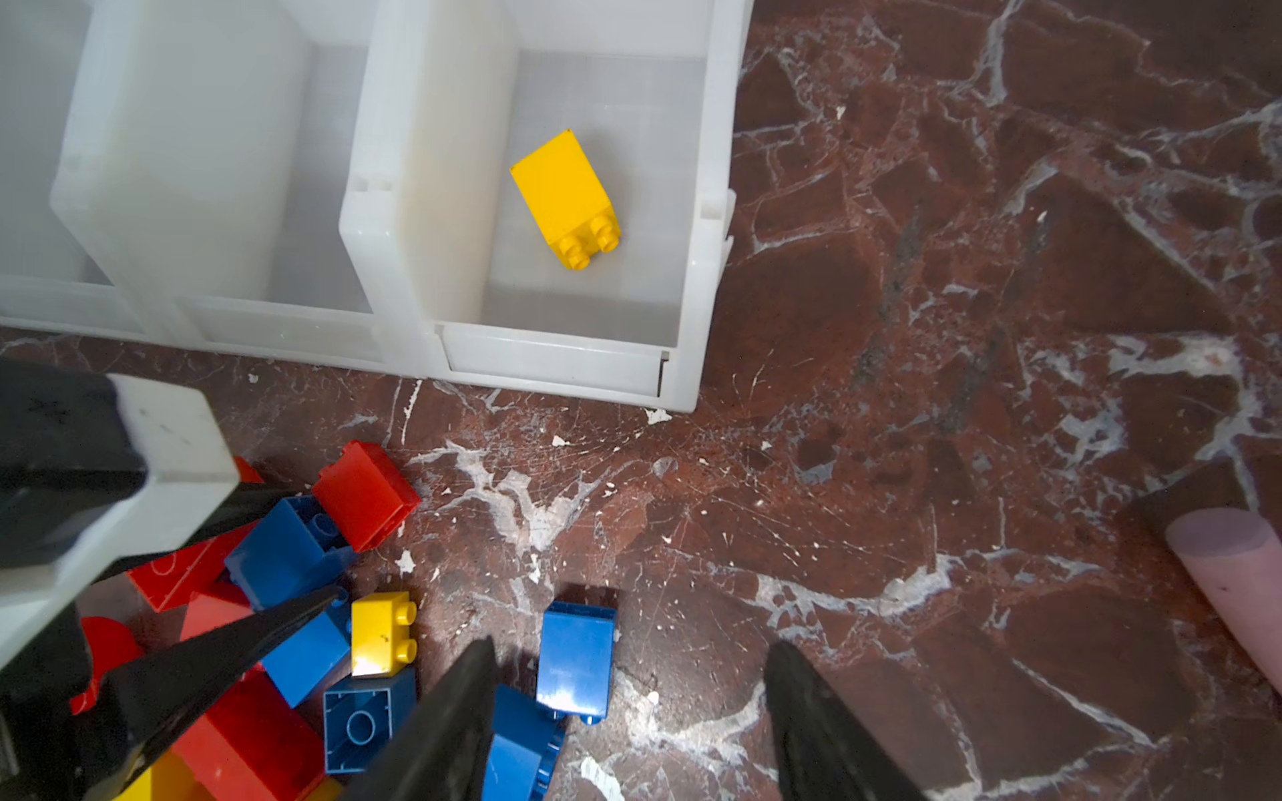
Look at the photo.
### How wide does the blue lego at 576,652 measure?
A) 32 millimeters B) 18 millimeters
A) 32 millimeters

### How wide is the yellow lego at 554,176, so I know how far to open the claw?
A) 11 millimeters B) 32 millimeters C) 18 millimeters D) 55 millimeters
B) 32 millimeters

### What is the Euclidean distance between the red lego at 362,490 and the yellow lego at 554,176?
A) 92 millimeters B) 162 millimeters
B) 162 millimeters

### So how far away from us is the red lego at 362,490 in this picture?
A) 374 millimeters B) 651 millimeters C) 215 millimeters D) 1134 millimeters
C) 215 millimeters

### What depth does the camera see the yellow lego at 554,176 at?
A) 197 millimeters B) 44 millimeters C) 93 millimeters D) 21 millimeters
A) 197 millimeters

